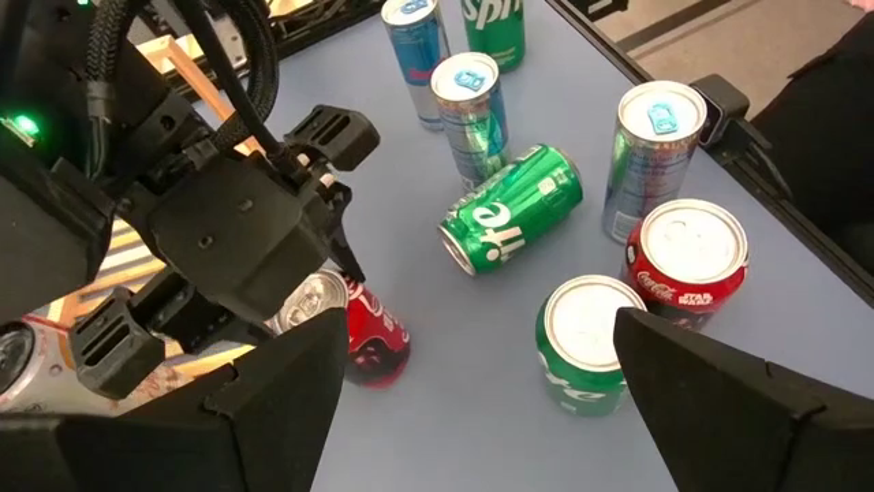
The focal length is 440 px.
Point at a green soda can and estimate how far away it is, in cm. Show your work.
Position in the image: (523, 200)
Opposite edges: (452, 253), (573, 164)
Span in the image = √((573 − 452)² + (253 − 164)²) = 150 px
Physical span ≈ 12.5 cm
Depth = focal length × physical span ÷ span in the image = 440 × 12.5 ÷ 150 = 36.7 cm
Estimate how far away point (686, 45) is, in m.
1.45
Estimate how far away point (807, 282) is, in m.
0.34
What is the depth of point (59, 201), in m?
0.11
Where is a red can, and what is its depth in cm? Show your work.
Position in the image: (687, 248)
Opposite edges: (645, 219), (727, 299)
Span in the image = √((727 − 645)² + (299 − 219)²) = 115 px
Physical span ≈ 6.3 cm
Depth = focal length × physical span ÷ span in the image = 440 × 6.3 ÷ 115 = 24.1 cm
